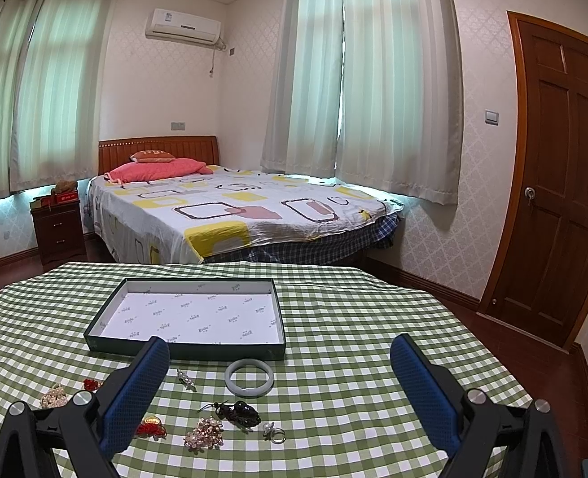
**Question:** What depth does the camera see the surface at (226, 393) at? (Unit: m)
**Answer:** 0.31 metres.

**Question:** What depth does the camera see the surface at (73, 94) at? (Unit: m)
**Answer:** 1.59 metres.

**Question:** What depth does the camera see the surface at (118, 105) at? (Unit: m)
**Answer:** 2.03 metres.

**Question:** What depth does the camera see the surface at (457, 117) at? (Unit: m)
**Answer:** 1.32 metres.

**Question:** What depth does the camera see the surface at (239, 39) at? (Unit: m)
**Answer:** 2.44 metres.

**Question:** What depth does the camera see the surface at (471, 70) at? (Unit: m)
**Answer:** 1.19 metres.

